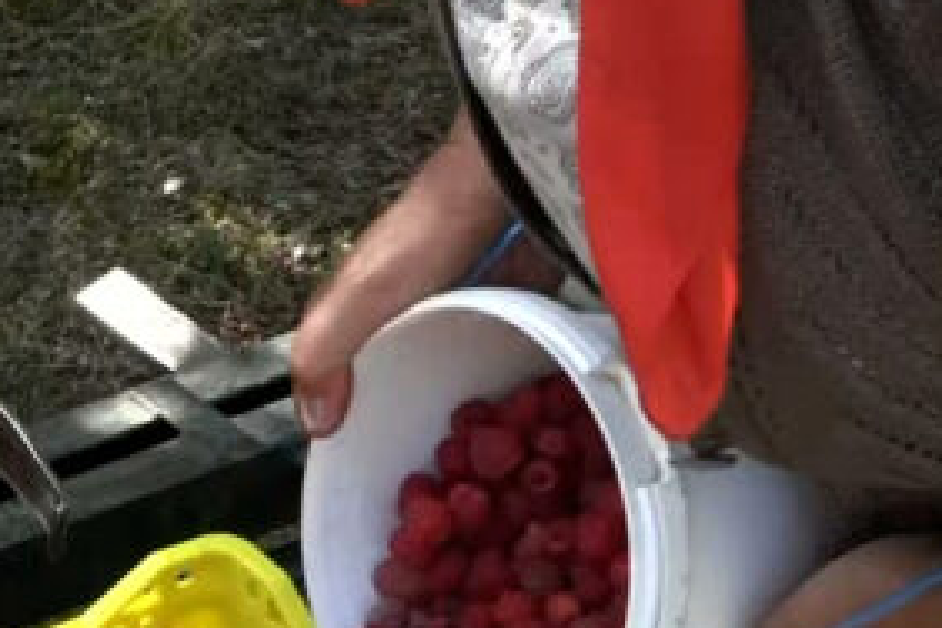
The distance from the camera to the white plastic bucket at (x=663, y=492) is 1.45 m.
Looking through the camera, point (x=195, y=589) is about 1.97 m away.
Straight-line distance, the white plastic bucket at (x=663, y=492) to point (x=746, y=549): 0.04 m.
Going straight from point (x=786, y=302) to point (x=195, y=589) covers 0.68 m.
